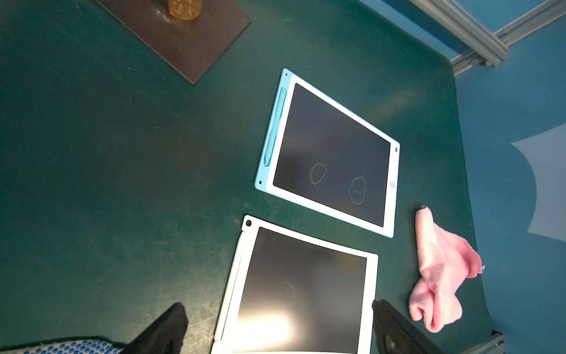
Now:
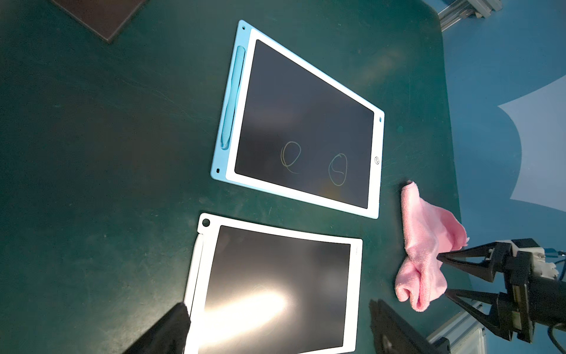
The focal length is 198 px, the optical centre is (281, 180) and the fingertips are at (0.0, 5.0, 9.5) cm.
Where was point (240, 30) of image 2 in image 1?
[284, 76]
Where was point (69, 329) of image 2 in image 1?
[144, 293]
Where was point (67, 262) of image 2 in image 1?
[149, 241]
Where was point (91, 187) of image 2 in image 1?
[171, 187]
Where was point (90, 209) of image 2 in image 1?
[168, 203]
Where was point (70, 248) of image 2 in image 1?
[153, 231]
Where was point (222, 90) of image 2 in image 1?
[267, 120]
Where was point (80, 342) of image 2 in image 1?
[151, 305]
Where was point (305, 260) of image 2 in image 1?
[326, 266]
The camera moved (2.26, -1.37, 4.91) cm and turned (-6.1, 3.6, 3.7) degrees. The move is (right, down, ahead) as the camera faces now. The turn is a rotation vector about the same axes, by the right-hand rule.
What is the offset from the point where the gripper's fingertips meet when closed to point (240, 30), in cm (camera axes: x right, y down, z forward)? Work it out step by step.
Match in image 1: (284, 76)
Lens distortion: small
With the camera's turn undone = (284, 76) rotated by (6.1, -3.6, -3.7) degrees = (263, 48)
Disparity in x = 263 - 240 = 23 px
Pixels from centre = 263 - 281 = -18 px
Depth = (focal length * move right - pixels from centre * move ahead) / disparity = (198 * 2.26 - (-18) * 4.91) / 23 = (447.48 - (-88.38)) / 23 = 535.86 / 23 = 23.3 cm
Right of the camera ~ -4.7 cm
Down from the camera ~ -16.5 cm
From the fingertips = (right, down, depth) - fingertips = (-4.7, -16.5, 23.3) - (0.0, 5.0, 9.5) = (-4.7, -21.5, 13.8) cm
Between the fingers? no
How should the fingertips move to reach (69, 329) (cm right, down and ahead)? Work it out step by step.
Match in image 1: (144, 293)
Lens distortion: small
With the camera's turn undone = (144, 293) rotated by (6.1, -3.6, -3.7) degrees = (140, 279)
Disparity in x = 140 - 69 = 71 px
Pixels from centre = 140 - 281 = -141 px
Depth = (focal length * move right - pixels from centre * move ahead) / disparity = (198 * 2.26 - (-141) * 4.91) / 71 = (447.48 - (-692.31)) / 71 = 1139.79 / 71 = 16.1 cm
Right of the camera ~ -17.4 cm
Down from the camera ~ 11.4 cm
From the fingertips = (right, down, depth) - fingertips = (-17.4, 11.4, 16.1) - (0.0, 5.0, 9.5) = (-17.4, 6.4, 6.6) cm
Between the fingers? no
